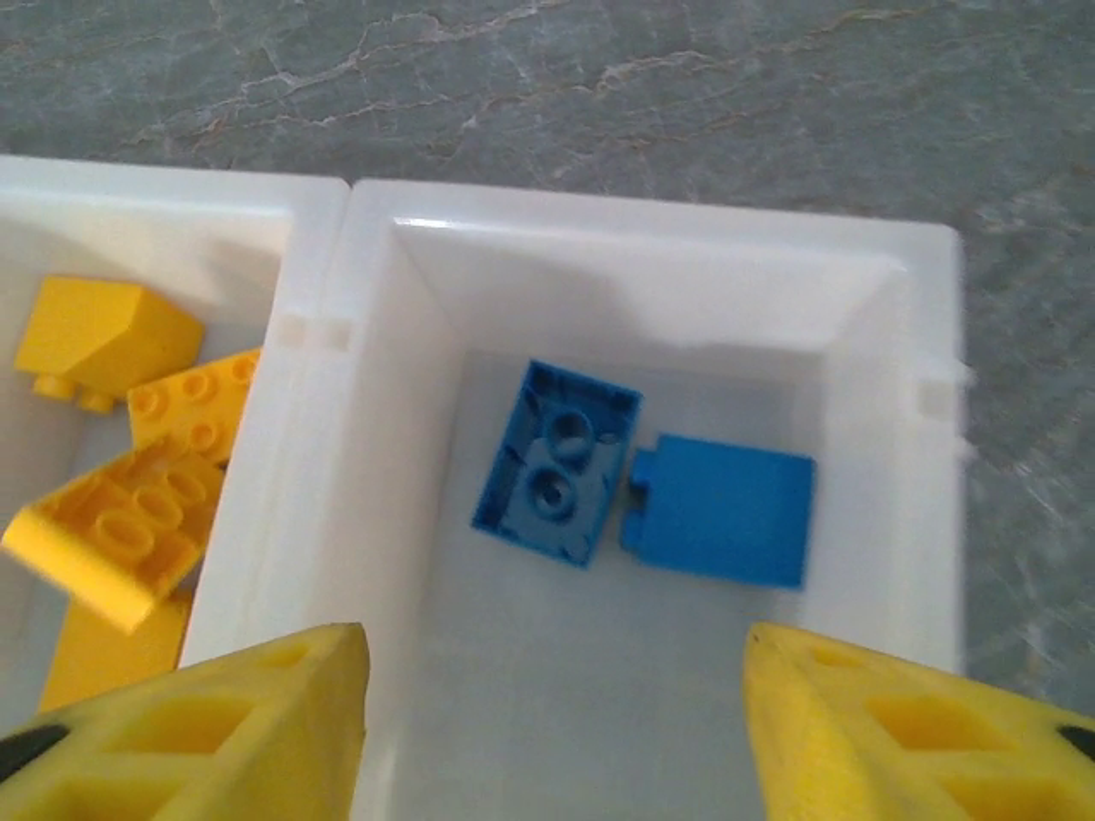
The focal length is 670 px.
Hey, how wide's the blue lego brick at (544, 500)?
3.2 centimeters
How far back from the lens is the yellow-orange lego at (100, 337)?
18.4 centimeters
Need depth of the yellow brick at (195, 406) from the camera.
19.9 centimeters
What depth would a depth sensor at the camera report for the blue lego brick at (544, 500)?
17.7 centimeters
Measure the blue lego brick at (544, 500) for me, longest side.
4.8 centimeters
